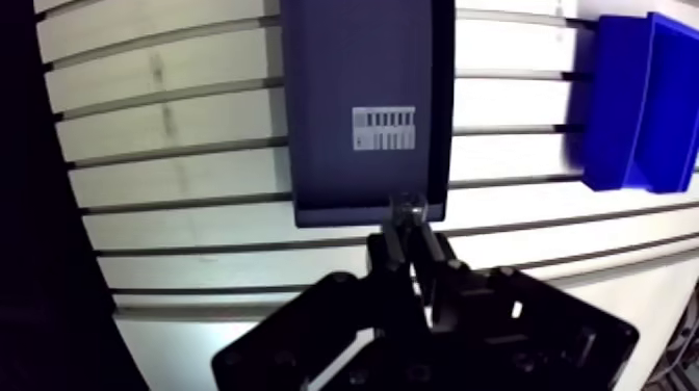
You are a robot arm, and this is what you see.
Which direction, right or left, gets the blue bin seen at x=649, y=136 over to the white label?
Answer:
left
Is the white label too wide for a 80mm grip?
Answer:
No
